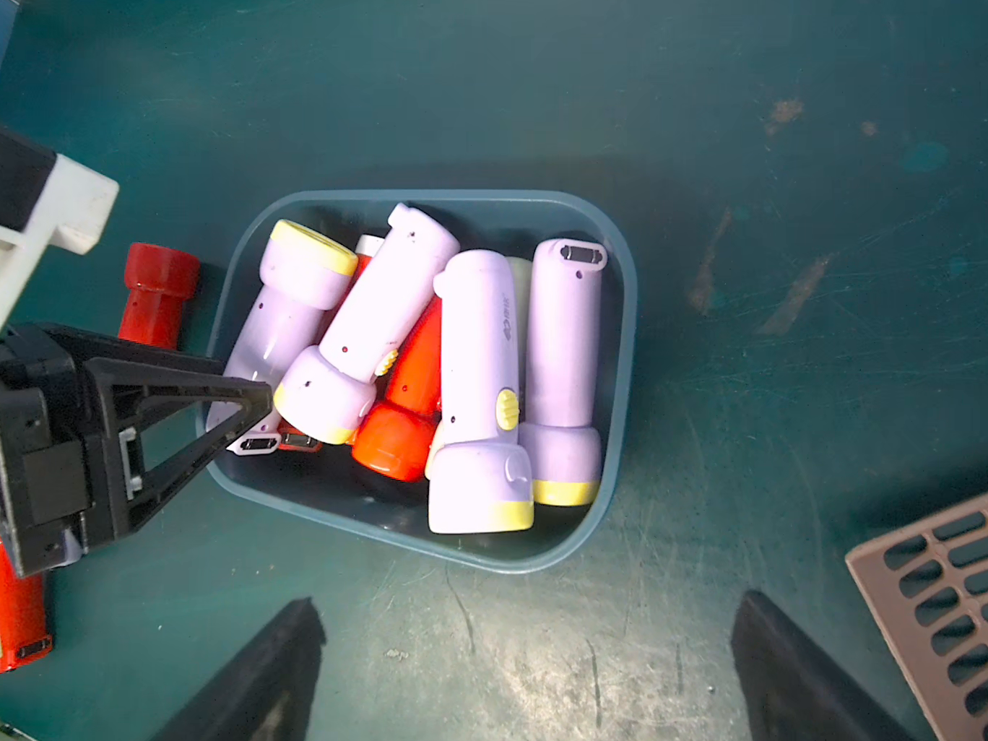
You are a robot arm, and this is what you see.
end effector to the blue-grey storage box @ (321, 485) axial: 0.155 meters
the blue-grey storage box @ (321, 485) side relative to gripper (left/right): Left
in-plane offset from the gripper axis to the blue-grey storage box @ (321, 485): 0.112 meters to the left; 0.092 meters down
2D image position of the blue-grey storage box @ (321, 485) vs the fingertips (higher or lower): Higher
